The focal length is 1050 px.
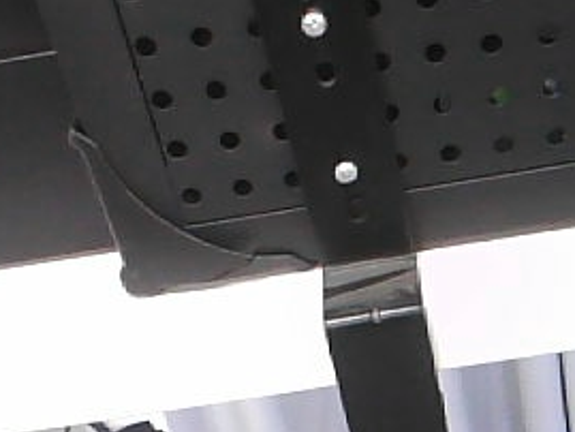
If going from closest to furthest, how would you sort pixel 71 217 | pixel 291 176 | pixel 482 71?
pixel 482 71, pixel 291 176, pixel 71 217

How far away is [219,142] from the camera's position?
324mm

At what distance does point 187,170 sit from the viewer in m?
0.329

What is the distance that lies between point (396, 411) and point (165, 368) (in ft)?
0.243

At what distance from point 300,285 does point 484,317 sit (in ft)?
0.199

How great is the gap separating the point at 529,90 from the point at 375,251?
0.071m

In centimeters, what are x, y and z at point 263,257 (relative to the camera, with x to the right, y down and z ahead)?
(-0.8, 1.4, 34.3)

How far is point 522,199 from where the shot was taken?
32.8cm

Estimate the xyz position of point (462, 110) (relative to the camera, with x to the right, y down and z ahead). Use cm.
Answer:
(5.3, -3.2, 31.4)

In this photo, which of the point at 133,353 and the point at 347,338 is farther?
the point at 133,353

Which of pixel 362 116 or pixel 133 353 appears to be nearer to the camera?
pixel 362 116

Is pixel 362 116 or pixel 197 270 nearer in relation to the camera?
pixel 362 116

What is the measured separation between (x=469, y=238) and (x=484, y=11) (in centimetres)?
7.6

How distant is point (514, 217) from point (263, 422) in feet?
3.155

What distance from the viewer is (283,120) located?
31.9 cm

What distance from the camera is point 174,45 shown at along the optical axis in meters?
0.309

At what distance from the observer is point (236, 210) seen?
336mm

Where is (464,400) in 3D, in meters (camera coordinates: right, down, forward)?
(0.205, 0.216, 1.204)

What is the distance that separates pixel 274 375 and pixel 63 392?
0.068 m

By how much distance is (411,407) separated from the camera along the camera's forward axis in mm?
328

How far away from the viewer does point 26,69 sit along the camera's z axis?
34.9 cm

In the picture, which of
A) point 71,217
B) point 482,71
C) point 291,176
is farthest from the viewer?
point 71,217

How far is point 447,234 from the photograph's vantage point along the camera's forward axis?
1.104 ft
